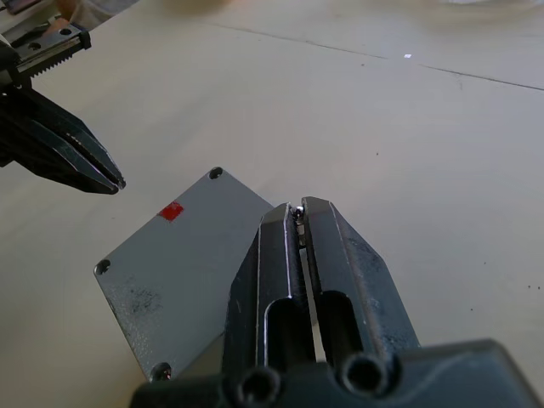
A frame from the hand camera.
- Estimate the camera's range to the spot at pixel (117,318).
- 4.6 in
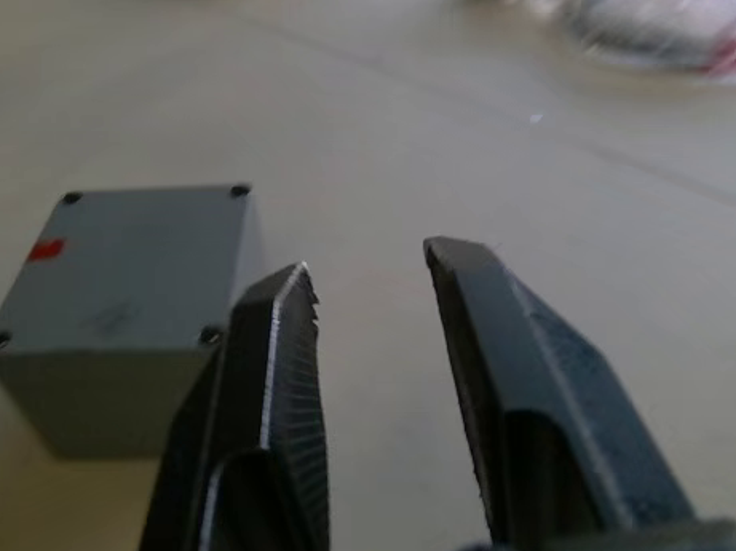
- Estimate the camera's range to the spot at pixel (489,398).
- 2.6 in
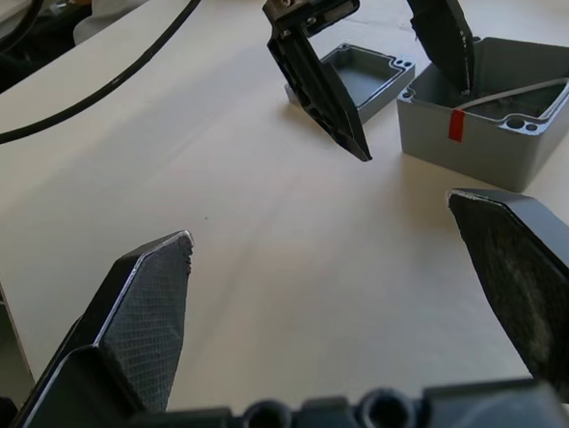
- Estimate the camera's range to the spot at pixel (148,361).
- 2.8 in
